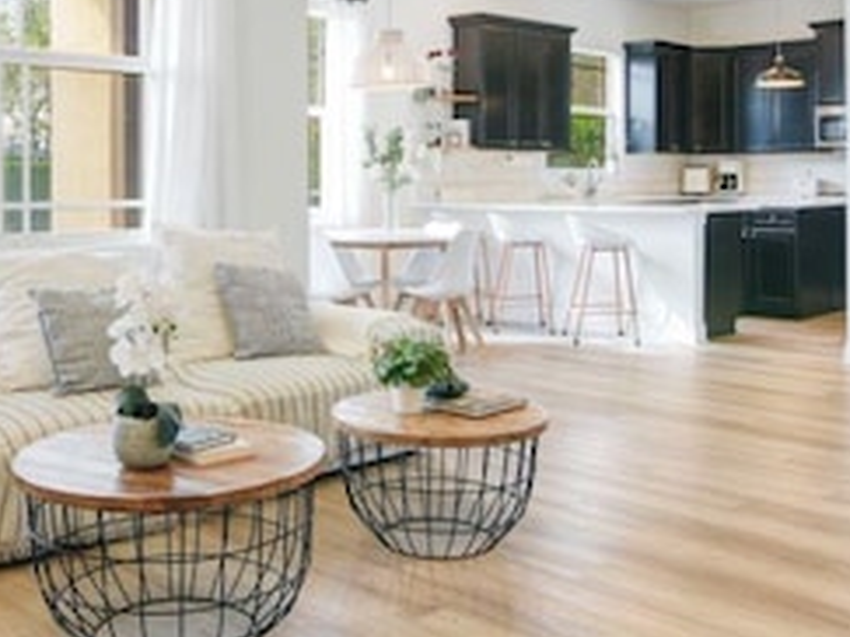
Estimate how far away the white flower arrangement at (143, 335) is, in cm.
278.3
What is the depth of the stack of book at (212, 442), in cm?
276.7
